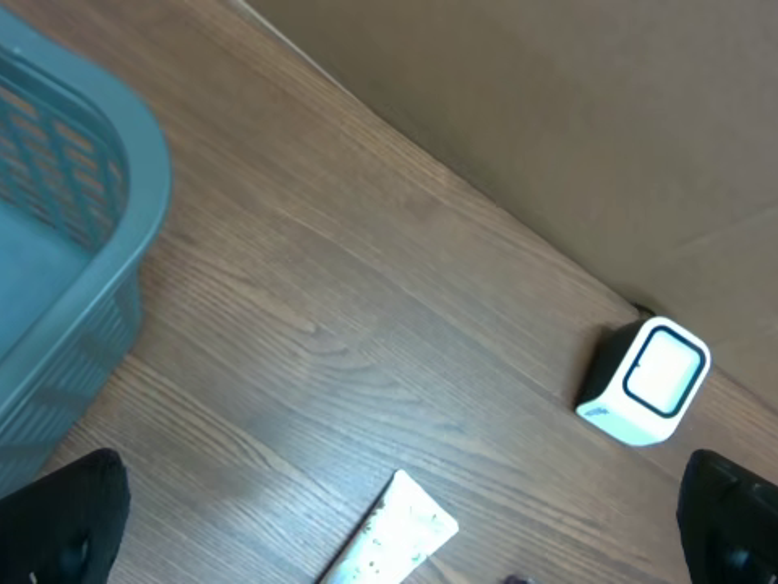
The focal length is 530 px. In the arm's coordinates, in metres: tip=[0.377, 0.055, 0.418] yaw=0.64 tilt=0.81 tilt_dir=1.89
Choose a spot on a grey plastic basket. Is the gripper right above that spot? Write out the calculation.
Grey plastic basket: pixel (23, 154)
Going straight down, the gripper lands at: (246, 461)
Gap right in the image ≈ -0.171 m
Gap up in the image ≈ 0.196 m
Image right, in the arm's axes = (cos(yaw), sin(yaw)) = (cos(0.64), sin(0.64)) = (0.802, 0.597)
Image up, in the arm's axes = (-sin(yaw), cos(yaw)) = (-0.597, 0.802)
Move = gap right × image right + gap up × image up = -0.171 × (0.802, 0.597) + 0.196 × (-0.597, 0.802) = (-0.254, 0.055) m
New position = tip + move = (0.377, 0.055) + (-0.254, 0.055) = (0.123, 0.110) m
Distance to move = √((-0.254)² + 0.055²) = 0.260 m
Lined up (within 0.02 m)? 0.260 ≥ 0.02, so no
